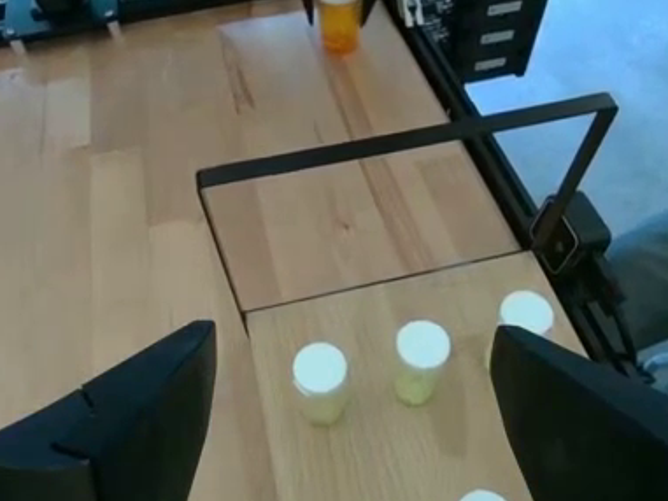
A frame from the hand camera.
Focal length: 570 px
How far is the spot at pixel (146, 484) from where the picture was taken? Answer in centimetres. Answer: It's about 7.0 centimetres away.
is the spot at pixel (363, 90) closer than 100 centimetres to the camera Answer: yes
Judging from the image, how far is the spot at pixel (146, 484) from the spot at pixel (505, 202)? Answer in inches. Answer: Straight line: 17.5 inches.
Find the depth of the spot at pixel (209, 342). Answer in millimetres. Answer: 99 millimetres from the camera.
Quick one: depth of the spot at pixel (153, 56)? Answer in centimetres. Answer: That's 60.6 centimetres.
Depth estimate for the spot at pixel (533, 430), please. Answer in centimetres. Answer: 9.4 centimetres from the camera.
